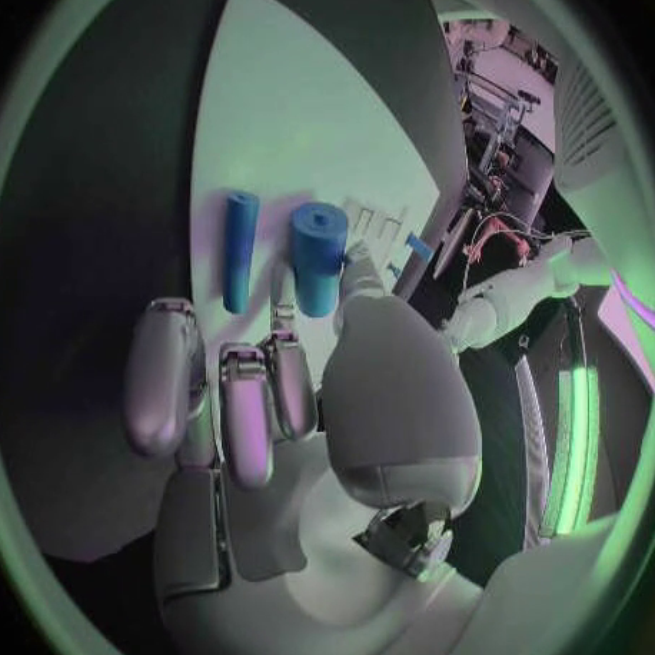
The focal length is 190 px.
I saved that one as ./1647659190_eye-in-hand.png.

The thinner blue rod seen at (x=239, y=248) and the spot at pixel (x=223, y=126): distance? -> That's roughly 0.04 m.
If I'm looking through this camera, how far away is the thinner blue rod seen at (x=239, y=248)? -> Its depth is about 0.07 m.
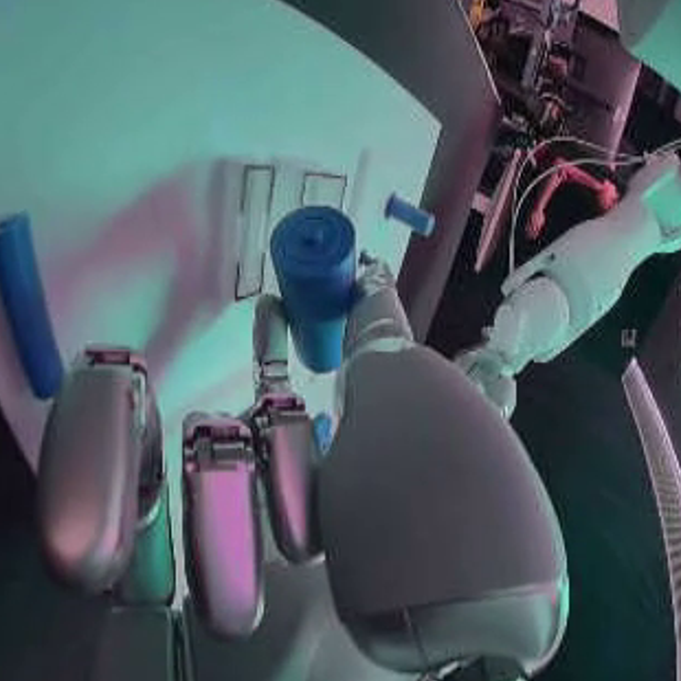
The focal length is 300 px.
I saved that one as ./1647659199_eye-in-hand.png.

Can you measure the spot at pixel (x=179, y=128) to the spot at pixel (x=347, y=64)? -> Just about 0.11 m.
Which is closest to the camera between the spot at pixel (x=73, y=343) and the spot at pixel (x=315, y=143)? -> The closer one is the spot at pixel (x=73, y=343).
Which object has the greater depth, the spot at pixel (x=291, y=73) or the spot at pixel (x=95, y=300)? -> The spot at pixel (x=291, y=73) is deeper.
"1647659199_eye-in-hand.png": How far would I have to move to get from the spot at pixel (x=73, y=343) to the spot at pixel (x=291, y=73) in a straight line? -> It's about 0.14 m.
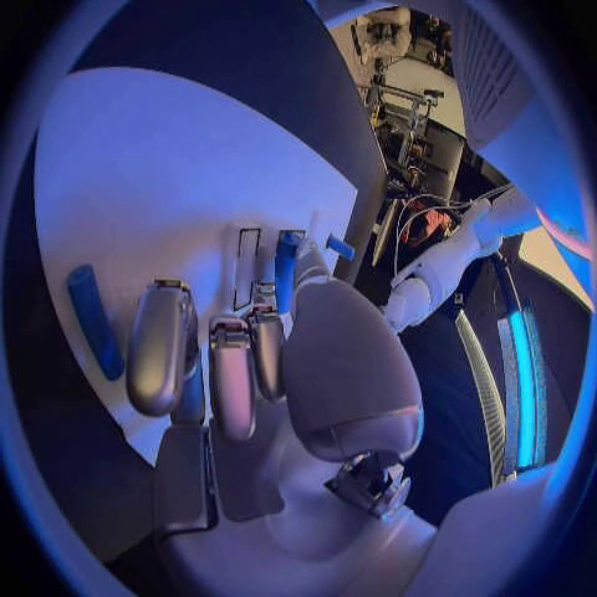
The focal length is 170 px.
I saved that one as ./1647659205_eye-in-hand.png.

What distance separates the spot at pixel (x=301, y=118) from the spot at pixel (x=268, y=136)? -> 0.04 m or so.
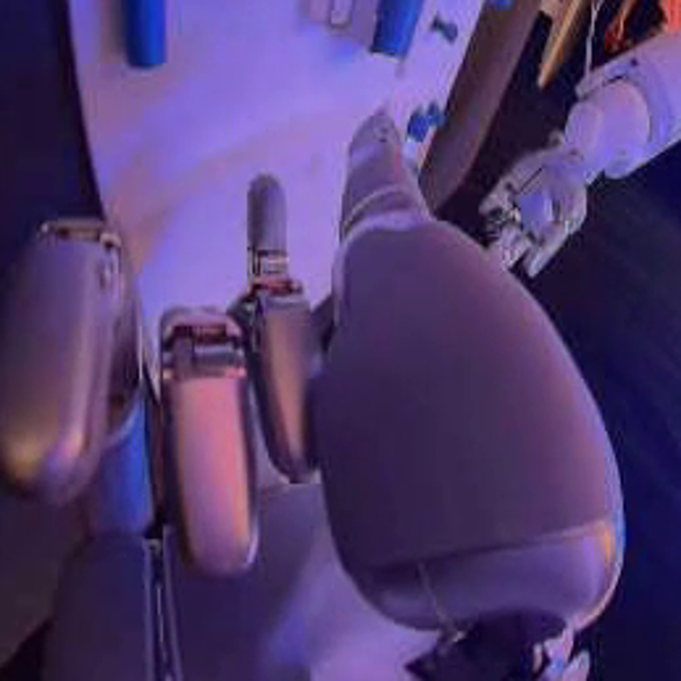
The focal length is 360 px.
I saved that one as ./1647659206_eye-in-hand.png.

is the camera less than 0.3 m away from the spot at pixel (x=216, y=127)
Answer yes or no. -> Yes
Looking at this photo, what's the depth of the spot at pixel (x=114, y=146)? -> Roughly 0.11 m.
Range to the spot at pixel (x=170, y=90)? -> Somewhere near 0.11 m.
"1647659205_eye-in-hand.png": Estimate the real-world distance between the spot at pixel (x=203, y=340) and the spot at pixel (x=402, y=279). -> It comes to 0.42 m.
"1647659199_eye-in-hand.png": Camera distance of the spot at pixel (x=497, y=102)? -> It's roughly 0.51 m from the lens.
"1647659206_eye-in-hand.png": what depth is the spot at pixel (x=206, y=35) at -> Close to 0.11 m.
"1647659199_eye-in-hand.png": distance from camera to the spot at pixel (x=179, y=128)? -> Close to 0.10 m.
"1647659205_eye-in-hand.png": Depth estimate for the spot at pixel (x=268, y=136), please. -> 0.10 m from the camera.
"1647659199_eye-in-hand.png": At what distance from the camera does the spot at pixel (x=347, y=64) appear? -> Approximately 0.16 m.
